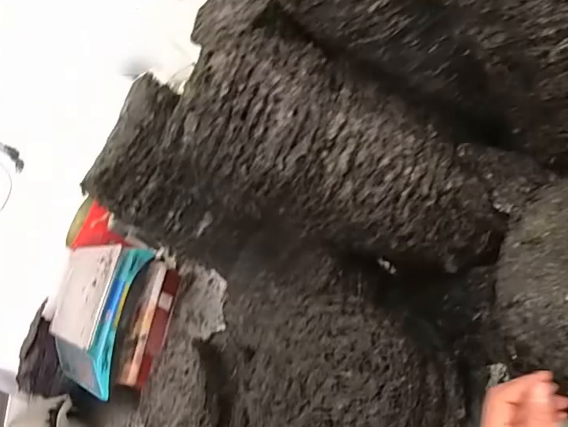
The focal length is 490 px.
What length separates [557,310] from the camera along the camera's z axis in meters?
0.35

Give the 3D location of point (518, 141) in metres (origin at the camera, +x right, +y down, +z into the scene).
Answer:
(0.273, -0.091, 0.524)

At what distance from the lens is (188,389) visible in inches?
26.57

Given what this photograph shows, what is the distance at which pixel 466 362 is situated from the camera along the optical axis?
1.728 ft

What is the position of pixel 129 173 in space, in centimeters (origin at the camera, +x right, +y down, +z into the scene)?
(-22.6, -5.9, 66.9)

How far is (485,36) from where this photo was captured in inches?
16.54

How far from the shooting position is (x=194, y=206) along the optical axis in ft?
2.36

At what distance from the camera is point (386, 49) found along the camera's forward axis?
576 mm

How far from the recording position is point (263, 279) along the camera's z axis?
2.242ft

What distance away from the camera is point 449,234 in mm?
545

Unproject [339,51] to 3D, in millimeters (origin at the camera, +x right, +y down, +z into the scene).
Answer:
(60, -206, 596)

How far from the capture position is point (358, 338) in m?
0.47
